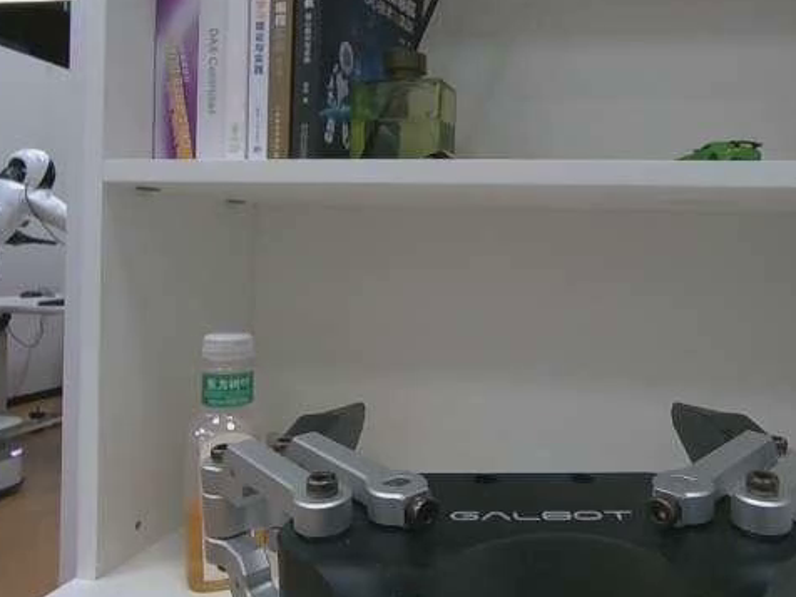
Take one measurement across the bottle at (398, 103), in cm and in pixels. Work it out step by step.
True size ≈ 9.5 cm
Opposite edges: (352, 103), (455, 103)
Apparent size = 455 − 352 = 103 px
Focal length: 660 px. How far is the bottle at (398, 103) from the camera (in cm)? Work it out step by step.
Distance = focal length × true size / apparent size = 660 × 9.5 / 103 = 60.9 cm
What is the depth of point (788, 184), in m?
0.44
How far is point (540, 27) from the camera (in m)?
0.70
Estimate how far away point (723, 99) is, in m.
0.67
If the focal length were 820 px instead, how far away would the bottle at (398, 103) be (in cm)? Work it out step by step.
Distance = focal length × true size / apparent size = 820 × 9.5 / 103 = 75.6 cm
